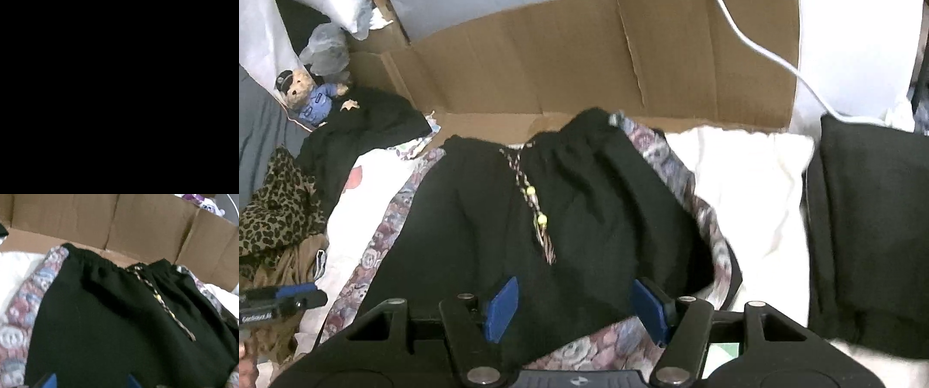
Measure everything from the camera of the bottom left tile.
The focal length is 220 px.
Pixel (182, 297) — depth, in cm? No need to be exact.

about 46 centimetres

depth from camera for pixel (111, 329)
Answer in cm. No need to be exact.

about 33 centimetres

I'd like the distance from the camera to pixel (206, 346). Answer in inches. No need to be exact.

about 15 inches

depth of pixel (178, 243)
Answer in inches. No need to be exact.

about 24 inches

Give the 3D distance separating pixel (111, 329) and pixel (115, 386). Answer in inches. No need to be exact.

about 4 inches

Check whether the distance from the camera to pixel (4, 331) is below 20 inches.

yes

